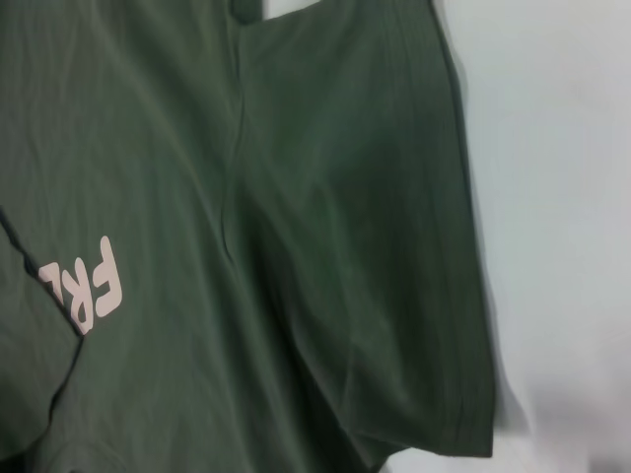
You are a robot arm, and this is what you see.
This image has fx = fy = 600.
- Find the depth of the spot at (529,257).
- 198 mm
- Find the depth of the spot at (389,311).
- 223 mm
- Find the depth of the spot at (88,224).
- 397 mm
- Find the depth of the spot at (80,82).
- 402 mm
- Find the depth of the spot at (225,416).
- 302 mm
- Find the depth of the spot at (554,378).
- 194 mm
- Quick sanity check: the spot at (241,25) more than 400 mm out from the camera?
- no
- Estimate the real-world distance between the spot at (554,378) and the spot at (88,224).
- 311 mm
